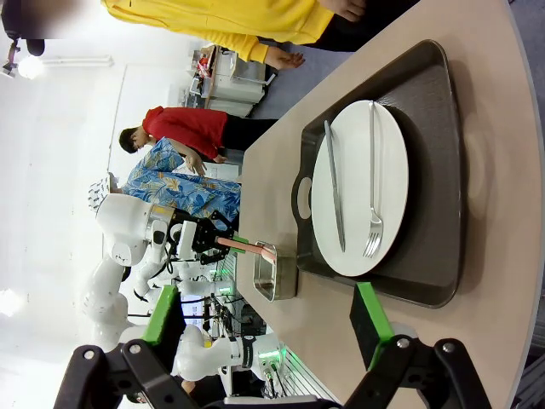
<question>closest to cam between the surface at (73, 309) and the surface at (158, 220)?</question>
<answer>The surface at (158, 220)</answer>
<question>What's nearer the camera in this picture, the surface at (164, 85) or the surface at (217, 330)?</question>
<answer>The surface at (217, 330)</answer>
<question>If I'm looking through this camera, how far away is the surface at (54, 286)? (in centimetres)</question>
<answer>Approx. 387 cm</answer>
<question>Could you estimate how far the surface at (58, 313) is from the camera? (in centimetres)</question>
<answer>Approx. 387 cm</answer>
